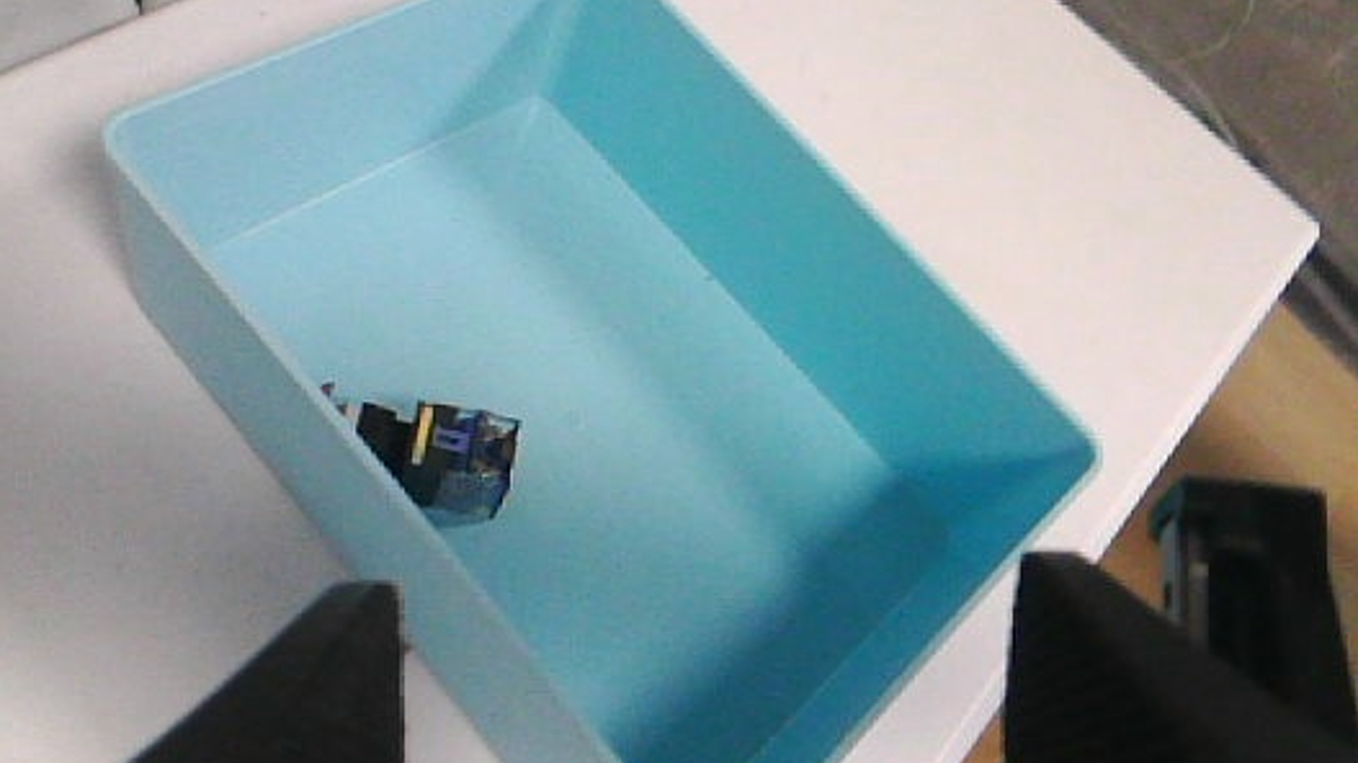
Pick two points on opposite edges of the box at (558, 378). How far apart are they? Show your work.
Real size ≈ 24.8 cm
Edges: (340, 551), (825, 168)
Size in pixels = √((825 − 340)² + (551 − 168)²) = 618 px
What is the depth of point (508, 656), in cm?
38.9
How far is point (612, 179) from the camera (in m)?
0.610
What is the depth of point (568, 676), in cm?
47.9
